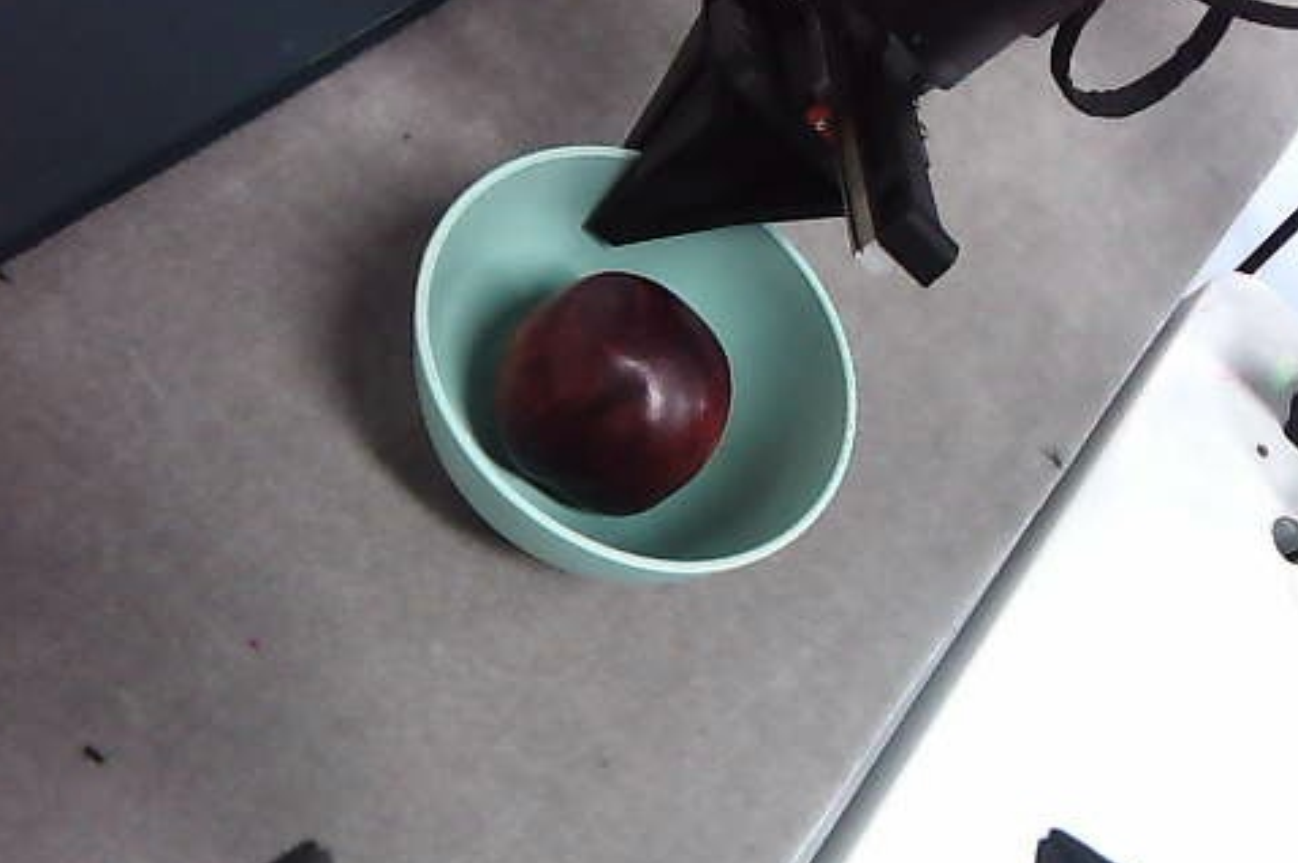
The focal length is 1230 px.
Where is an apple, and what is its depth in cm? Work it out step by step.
Position in the image: (617, 384)
Edge pixels: (530, 477), (693, 313)
Size in the image = √((693 − 530)² + (477 − 313)²) = 231 px
Actual size ≈ 6.0 cm
Depth = focal length × actual size ÷ size in the image = 1230 × 6.0 ÷ 231 = 31.9 cm
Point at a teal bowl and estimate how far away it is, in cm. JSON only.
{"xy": [509, 245], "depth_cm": 33.6}
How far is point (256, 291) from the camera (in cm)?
33.2
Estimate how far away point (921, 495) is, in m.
0.41
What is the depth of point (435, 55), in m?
0.38
